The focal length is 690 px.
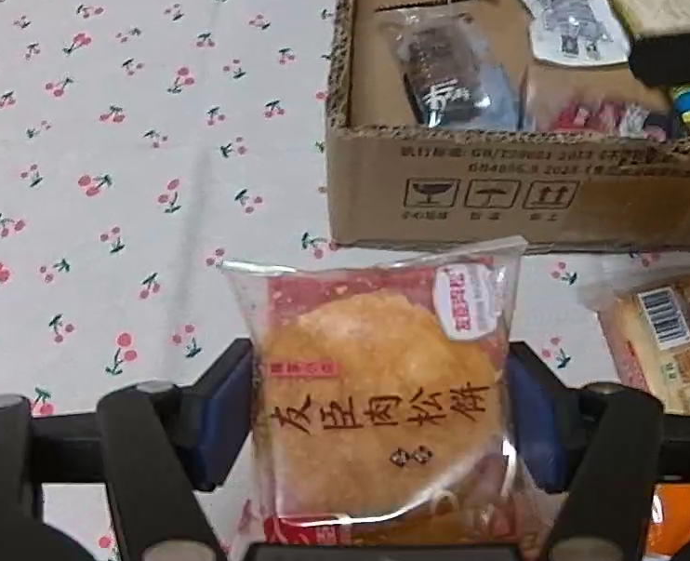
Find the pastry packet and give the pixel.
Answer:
[380, 393]

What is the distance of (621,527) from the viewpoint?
0.066 meters

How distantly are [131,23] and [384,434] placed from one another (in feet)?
1.035

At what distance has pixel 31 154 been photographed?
0.317m

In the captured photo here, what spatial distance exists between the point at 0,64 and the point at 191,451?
33.3 cm

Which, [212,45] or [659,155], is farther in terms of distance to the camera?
[212,45]

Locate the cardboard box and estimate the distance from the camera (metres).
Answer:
(577, 199), 0.263 metres

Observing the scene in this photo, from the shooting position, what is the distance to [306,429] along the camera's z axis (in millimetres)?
138

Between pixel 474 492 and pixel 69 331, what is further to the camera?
pixel 69 331

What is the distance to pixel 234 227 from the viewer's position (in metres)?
0.303

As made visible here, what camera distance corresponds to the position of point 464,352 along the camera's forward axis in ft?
0.468

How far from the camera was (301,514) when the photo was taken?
0.132 m

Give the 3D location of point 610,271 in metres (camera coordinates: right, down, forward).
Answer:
(0.119, -0.002, 0.297)

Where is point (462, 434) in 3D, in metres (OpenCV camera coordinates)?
(0.023, 0.031, 0.136)

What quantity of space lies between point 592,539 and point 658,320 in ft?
0.739

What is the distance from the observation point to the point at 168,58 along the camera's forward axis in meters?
0.351

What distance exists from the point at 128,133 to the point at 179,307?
10.0cm

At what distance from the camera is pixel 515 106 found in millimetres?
309

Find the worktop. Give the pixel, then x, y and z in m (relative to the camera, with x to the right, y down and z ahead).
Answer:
(65, 86), at (-0.151, -0.100, 0.340)
